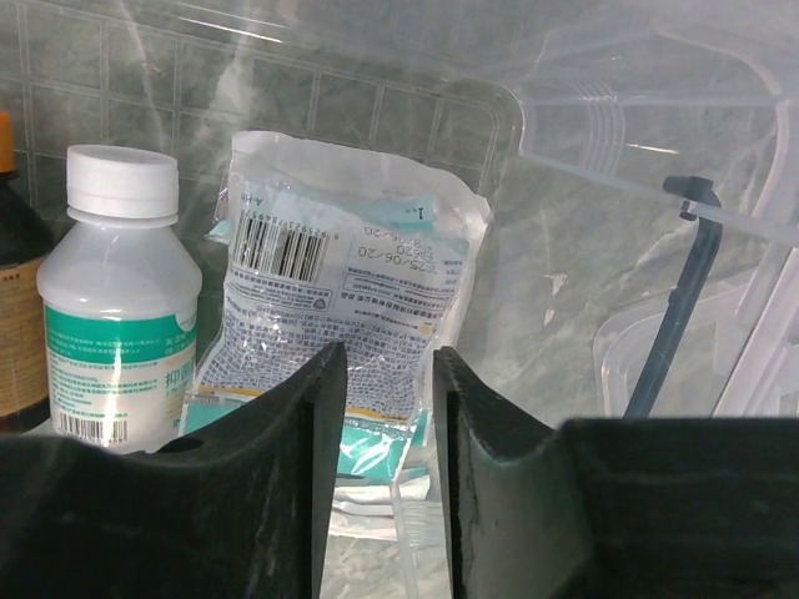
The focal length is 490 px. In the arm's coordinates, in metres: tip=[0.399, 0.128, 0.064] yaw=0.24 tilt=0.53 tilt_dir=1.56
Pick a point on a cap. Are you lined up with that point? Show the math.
Cap: at (112, 181)
Spot straight below the gripper: (393, 332)
Error right in the image ≈ -0.077 m
Error up in the image ≈ 0.051 m
Image right, in the arm's axes = (cos(yaw), sin(yaw)) = (cos(0.24), sin(0.24)) = (0.971, 0.238)
Image up, in the arm's axes = (-sin(yaw), cos(yaw)) = (-0.238, 0.971)
Move = error right × image right + error up × image up = -0.077 × (0.971, 0.238) + 0.051 × (-0.238, 0.971) = (-0.087, 0.031) m
Target = tip + move = (0.399, 0.128) + (-0.087, 0.031) = (0.312, 0.159) m
Length of the move = √((-0.087)² + 0.031²) = 0.092 m
Lined up (within 0.02 m)? 0.092 ≥ 0.02, so no
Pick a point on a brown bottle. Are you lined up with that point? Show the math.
Brown bottle: at (26, 237)
Spot straight below the gripper: (393, 332)
Error right in the image ≈ -0.108 m
Error up in the image ≈ 0.034 m
Image right, in the arm's axes = (cos(yaw), sin(yaw)) = (cos(0.24), sin(0.24)) = (0.971, 0.238)
Image up, in the arm's axes = (-sin(yaw), cos(yaw)) = (-0.238, 0.971)
Move = error right × image right + error up × image up = -0.108 × (0.971, 0.238) + 0.034 × (-0.238, 0.971) = (-0.113, 0.007) m
Target = tip + move = (0.399, 0.128) + (-0.113, 0.007) = (0.286, 0.135) m
Length of the move = √((-0.113)² + 0.007²) = 0.113 m
Lined up (within 0.02 m)? 0.113 ≥ 0.02, so no
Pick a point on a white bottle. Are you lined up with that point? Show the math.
White bottle: at (120, 283)
Spot straight below the gripper: (393, 332)
Error right in the image ≈ -0.079 m
Error up in the image ≈ 0.021 m
Image right, in the arm's axes = (cos(yaw), sin(yaw)) = (cos(0.24), sin(0.24)) = (0.971, 0.238)
Image up, in the arm's axes = (-sin(yaw), cos(yaw)) = (-0.238, 0.971)
Move = error right × image right + error up × image up = -0.079 × (0.971, 0.238) + 0.021 × (-0.238, 0.971) = (-0.082, 0.002) m
Target = tip + move = (0.399, 0.128) + (-0.082, 0.002) = (0.317, 0.130) m
Length of the move = √((-0.082)² + 0.002²) = 0.082 m
Lined up (within 0.02 m)? 0.082 ≥ 0.02, so no
